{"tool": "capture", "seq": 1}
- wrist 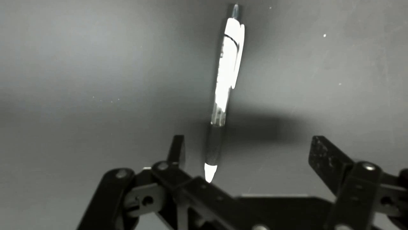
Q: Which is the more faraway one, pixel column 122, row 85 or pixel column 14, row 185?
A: pixel column 14, row 185
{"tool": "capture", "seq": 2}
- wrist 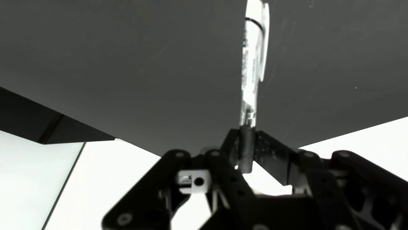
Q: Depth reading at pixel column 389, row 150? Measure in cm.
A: 53.8
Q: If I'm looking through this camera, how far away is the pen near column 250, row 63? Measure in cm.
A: 14.1
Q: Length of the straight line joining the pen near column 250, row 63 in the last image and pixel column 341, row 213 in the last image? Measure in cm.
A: 9.2
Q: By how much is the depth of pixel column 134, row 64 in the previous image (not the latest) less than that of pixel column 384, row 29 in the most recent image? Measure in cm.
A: 11.7
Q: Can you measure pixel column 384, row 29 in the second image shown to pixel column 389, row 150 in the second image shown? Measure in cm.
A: 36.3
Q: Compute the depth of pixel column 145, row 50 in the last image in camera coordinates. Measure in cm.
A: 38.5
